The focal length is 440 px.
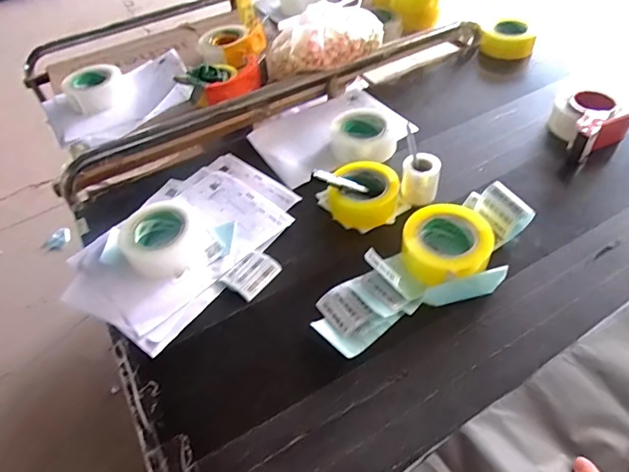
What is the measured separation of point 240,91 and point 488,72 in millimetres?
621

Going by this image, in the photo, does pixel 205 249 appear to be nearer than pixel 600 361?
No

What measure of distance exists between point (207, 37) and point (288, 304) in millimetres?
739

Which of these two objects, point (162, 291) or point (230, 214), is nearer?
point (162, 291)

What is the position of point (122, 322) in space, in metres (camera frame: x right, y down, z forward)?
(-0.282, 0.127, 0.653)

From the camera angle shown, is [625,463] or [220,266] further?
[220,266]

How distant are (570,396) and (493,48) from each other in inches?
35.46

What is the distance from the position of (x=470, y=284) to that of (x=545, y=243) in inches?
6.51

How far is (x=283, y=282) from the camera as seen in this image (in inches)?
26.26

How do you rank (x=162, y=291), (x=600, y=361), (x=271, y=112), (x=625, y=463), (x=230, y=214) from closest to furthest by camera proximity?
(x=625, y=463) < (x=600, y=361) < (x=162, y=291) < (x=230, y=214) < (x=271, y=112)

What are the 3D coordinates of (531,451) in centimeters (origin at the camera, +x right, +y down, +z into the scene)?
(23.1, 23.1, 47.4)

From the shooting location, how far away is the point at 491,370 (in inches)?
21.72

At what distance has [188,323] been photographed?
25.04 inches

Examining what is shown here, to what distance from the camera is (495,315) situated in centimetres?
60.3

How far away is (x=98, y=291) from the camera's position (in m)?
0.69

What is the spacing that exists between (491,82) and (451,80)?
9.3cm

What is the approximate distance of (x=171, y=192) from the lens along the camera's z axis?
2.729 ft

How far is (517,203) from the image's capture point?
0.66 m

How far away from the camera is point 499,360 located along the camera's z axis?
21.99 inches

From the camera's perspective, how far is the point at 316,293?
25.43 inches

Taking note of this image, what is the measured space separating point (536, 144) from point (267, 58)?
57.5 centimetres

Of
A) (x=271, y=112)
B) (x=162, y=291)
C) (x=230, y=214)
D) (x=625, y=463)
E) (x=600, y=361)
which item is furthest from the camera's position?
(x=271, y=112)

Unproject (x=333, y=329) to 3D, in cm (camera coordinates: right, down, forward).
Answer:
(2.6, 12.7, 60.0)
